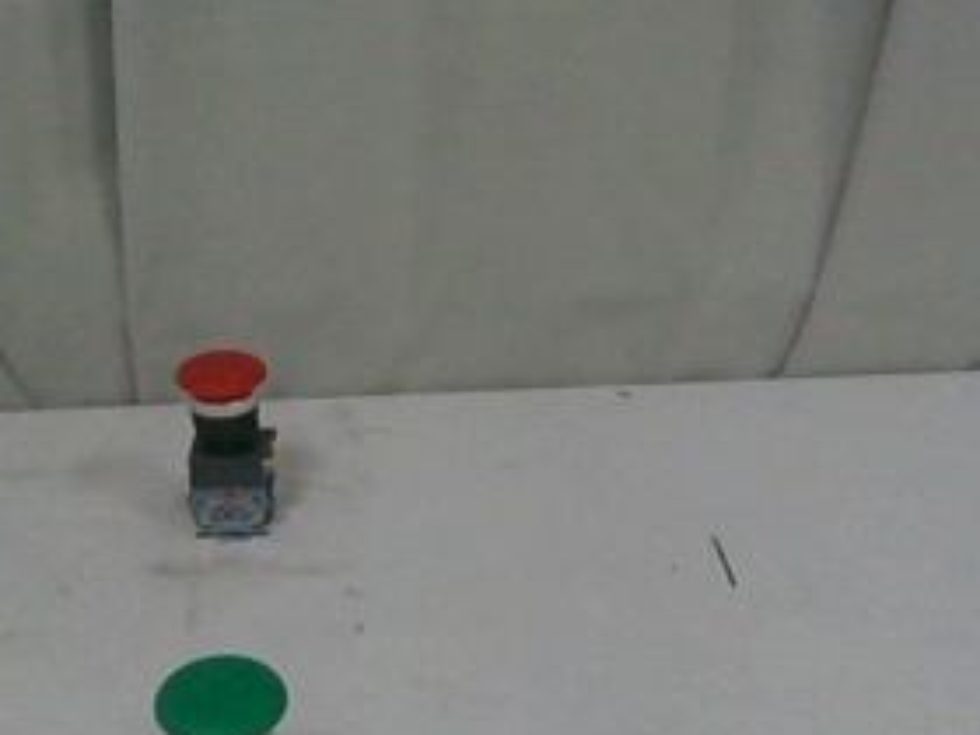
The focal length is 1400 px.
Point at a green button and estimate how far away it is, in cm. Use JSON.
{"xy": [218, 705], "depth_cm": 39.4}
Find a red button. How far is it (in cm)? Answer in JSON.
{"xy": [218, 379], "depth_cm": 57.7}
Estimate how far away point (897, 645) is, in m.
0.533
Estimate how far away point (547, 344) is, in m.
0.697
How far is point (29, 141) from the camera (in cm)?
61.6
